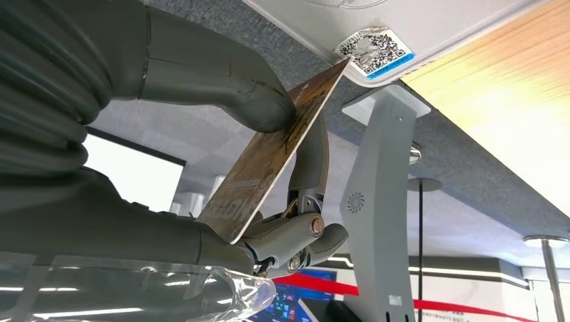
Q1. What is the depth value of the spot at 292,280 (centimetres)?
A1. 120.0

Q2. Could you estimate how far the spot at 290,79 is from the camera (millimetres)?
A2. 1374

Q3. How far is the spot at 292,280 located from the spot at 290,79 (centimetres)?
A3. 90.5

